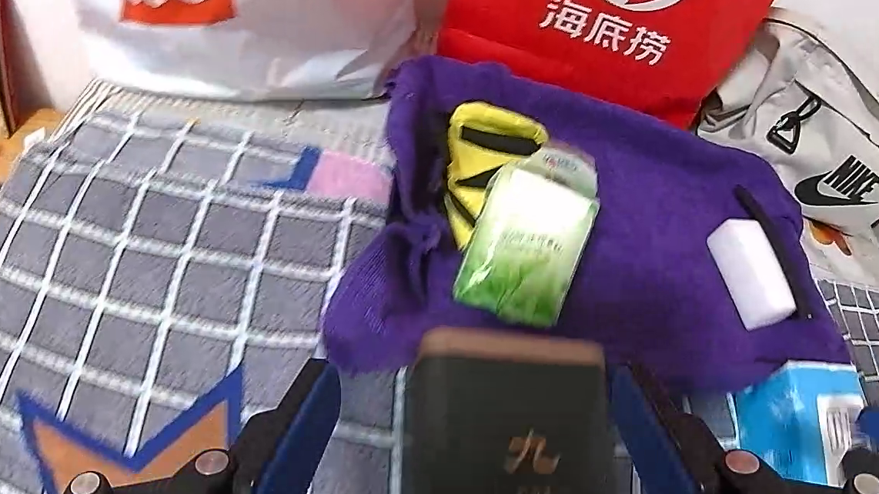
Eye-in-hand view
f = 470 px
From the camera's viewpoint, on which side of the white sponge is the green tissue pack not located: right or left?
Right
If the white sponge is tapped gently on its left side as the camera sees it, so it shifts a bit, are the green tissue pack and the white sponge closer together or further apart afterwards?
Further apart
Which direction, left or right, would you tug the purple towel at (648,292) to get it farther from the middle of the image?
Right
